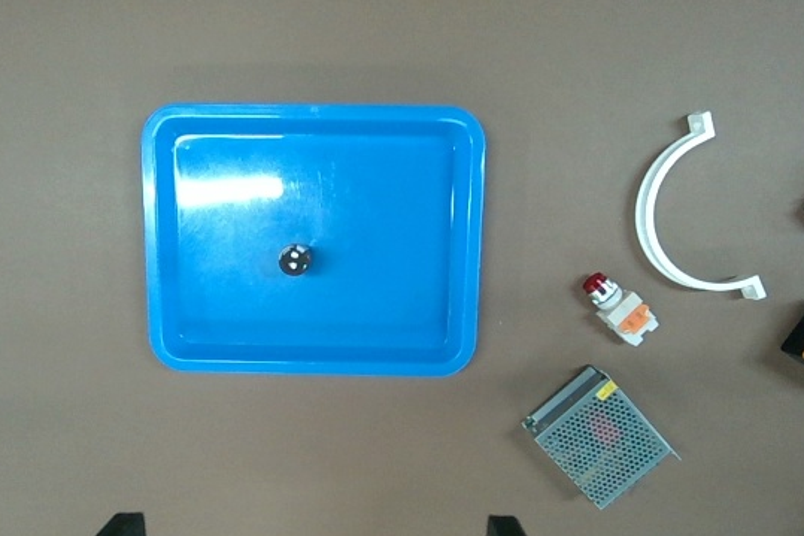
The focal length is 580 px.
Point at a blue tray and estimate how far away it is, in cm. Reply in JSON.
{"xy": [366, 187], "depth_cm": 59.0}
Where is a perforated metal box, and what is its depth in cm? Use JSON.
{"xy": [591, 427], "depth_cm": 59.4}
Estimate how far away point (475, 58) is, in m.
0.570
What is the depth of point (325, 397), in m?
0.629
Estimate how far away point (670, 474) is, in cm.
64.1
